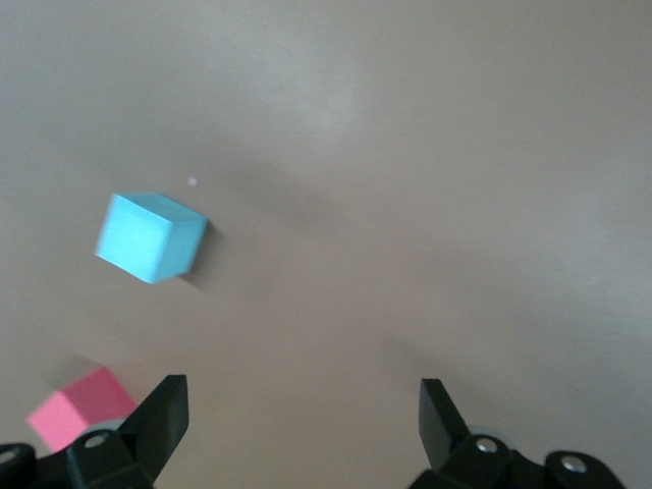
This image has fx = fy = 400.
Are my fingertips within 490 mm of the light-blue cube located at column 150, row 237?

yes

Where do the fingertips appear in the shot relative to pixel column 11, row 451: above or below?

above

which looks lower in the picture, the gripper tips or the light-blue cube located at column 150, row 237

the gripper tips

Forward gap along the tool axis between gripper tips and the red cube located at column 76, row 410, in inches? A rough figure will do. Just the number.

9

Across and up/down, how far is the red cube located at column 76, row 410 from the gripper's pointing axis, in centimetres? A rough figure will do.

left 24 / down 12

